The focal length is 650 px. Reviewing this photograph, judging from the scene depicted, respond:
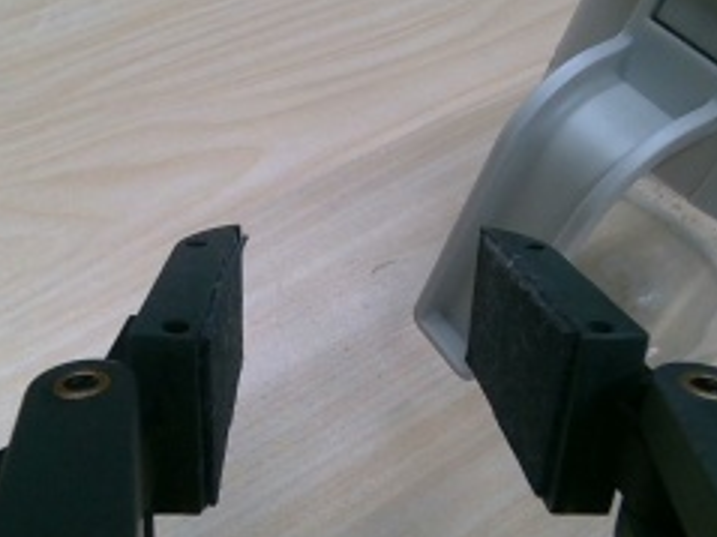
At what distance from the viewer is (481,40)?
0.891ft

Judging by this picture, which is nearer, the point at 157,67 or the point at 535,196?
the point at 535,196

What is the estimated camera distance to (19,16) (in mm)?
242

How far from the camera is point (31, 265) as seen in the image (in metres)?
0.179

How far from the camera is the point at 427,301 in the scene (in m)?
0.151

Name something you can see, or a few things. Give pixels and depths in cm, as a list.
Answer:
- handle (562, 133): 11.4 cm

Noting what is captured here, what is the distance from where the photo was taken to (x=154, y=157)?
0.686ft

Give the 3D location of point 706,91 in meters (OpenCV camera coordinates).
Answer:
(0.055, -0.028, 0.108)

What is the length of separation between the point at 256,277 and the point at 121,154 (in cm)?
6.5

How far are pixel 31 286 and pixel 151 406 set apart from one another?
11.7 centimetres

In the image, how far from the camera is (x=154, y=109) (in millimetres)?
222

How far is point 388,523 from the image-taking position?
0.153 metres

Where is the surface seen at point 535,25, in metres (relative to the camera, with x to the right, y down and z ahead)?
(0.075, -0.103, 0.283)

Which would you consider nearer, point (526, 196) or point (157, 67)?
point (526, 196)

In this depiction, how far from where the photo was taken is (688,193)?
0.417 ft

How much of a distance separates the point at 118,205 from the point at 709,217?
0.156 meters

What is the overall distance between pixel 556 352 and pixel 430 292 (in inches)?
2.64

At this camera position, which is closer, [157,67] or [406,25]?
[157,67]
